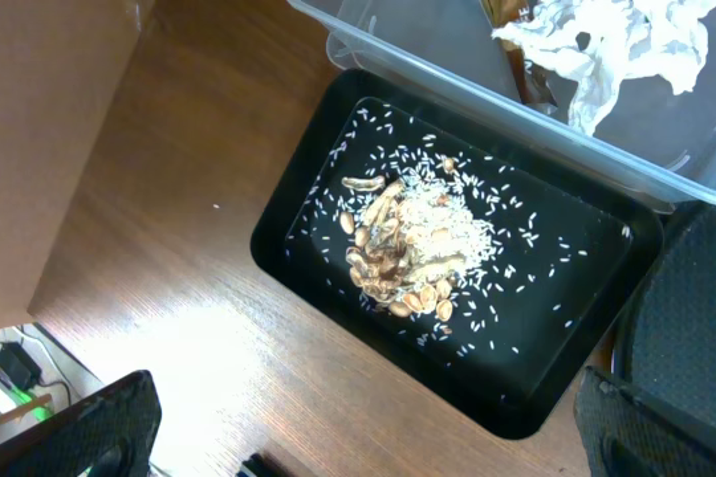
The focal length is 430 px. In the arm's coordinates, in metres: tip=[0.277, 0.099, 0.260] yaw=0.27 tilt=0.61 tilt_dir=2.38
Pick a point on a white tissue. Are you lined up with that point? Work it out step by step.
White tissue: at (649, 33)
Spot straight below the gripper: (481, 299)
Error right in the picture ~ 0.111 m
Error up in the picture ~ 0.180 m
Picture right, in the arm's axes = (cos(yaw), sin(yaw)) = (cos(0.27), sin(0.27)) = (0.964, 0.267)
Picture up, in the arm's axes = (-sin(yaw), cos(yaw)) = (-0.267, 0.964)
Move = error right * picture right + error up * picture up = 0.111 * (0.964, 0.267) + 0.180 * (-0.267, 0.964) = (0.059, 0.203) m
Goal = tip + move = (0.277, 0.099) + (0.059, 0.203) = (0.336, 0.302) m
Distance to move = sqrt(0.059**2 + 0.203**2) = 0.211 m
Lined up (within 0.02 m)? 0.211 >= 0.02, so no
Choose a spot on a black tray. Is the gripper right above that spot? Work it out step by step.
Black tray: at (504, 383)
Spot straight below the gripper: (481, 299)
Error right in the picture ~ 0.017 m
Error up in the picture ~ -0.066 m
Picture right, in the arm's axes = (cos(yaw), sin(yaw)) = (cos(0.27), sin(0.27)) = (0.964, 0.267)
Picture up, in the arm's axes = (-sin(yaw), cos(yaw)) = (-0.267, 0.964)
Move = error right * picture right + error up * picture up = 0.017 * (0.964, 0.267) + (-0.066) * (-0.267, 0.964) = (0.034, -0.059) m
Goal = tip + move = (0.277, 0.099) + (0.034, -0.059) = (0.311, 0.040) m
Distance to move = sqrt(0.034**2 + (-0.059)**2) = 0.068 m
Lined up (within 0.02 m)? 0.068 >= 0.02, so no
